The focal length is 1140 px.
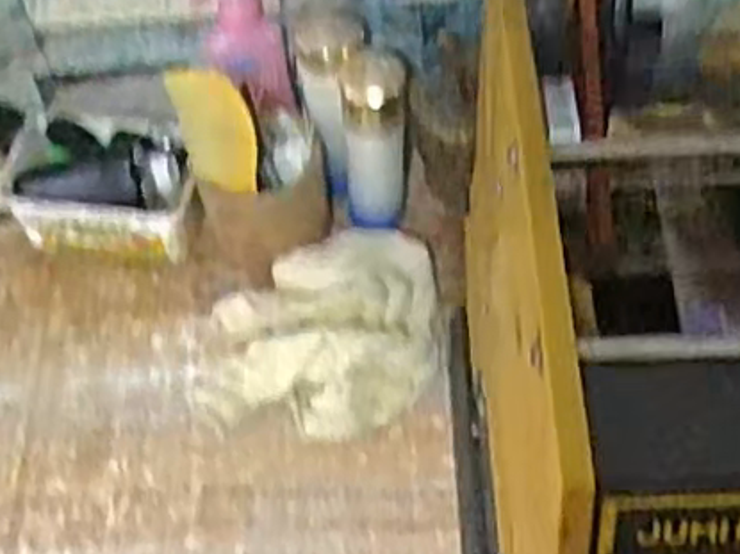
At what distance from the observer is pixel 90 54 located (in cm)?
82.2

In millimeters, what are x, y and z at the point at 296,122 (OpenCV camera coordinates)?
(-53, -112, 817)

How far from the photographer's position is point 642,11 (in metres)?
0.42

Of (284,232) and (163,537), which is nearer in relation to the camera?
(163,537)

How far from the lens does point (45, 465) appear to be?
2.536 ft

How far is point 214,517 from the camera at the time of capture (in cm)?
75.1

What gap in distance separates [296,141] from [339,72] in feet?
0.26

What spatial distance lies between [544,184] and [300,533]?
1.370 ft

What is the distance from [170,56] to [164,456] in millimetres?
289

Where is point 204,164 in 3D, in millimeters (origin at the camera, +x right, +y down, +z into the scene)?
(-109, -74, 748)

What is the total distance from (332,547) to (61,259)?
31.1 cm

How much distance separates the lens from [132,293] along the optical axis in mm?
848

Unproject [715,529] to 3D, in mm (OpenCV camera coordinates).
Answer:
(103, 76, 341)

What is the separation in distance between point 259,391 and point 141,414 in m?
0.09

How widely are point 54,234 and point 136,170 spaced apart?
86 mm

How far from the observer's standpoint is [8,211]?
850 mm

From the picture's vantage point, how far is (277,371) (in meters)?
0.77

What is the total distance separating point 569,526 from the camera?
337 mm

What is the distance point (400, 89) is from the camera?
745 millimetres
